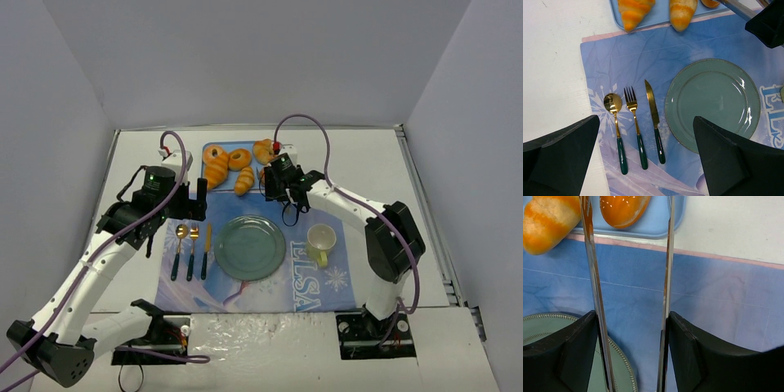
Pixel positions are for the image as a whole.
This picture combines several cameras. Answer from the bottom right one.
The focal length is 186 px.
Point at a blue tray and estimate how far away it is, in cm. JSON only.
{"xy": [660, 220], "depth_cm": 22.6}
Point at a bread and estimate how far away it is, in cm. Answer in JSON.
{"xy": [626, 200], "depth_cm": 18.8}
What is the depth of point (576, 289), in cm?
24.3
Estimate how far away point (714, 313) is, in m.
0.231
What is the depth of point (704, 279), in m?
0.228
